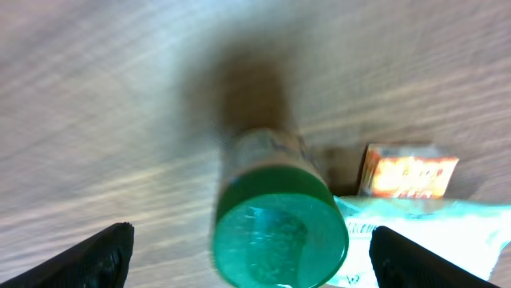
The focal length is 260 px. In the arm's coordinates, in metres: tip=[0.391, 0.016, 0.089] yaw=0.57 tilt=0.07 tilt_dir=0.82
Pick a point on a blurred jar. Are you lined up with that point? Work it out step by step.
Blurred jar: at (275, 228)
Spot straight below the gripper: (251, 223)
Offset right in the picture ~ 0.009 m
Offset up in the picture ~ -0.002 m
Picture right, in the arm's axes = (cos(yaw), sin(yaw)) = (cos(0.57), sin(0.57)) = (0.842, 0.540)
Picture up, in the arm's axes = (-sin(yaw), cos(yaw)) = (-0.540, 0.842)
Move = offset right * picture right + offset up * picture up = 0.009 * (0.842, 0.540) + (-0.002) * (-0.540, 0.842) = (0.009, 0.003) m
Goal = tip + move = (0.391, 0.016) + (0.009, 0.003) = (0.400, 0.019) m
Length of the move = sqrt(0.009**2 + 0.003**2) = 0.009 m
Lined up (within 0.02 m)? 0.009 < 0.02, so yes
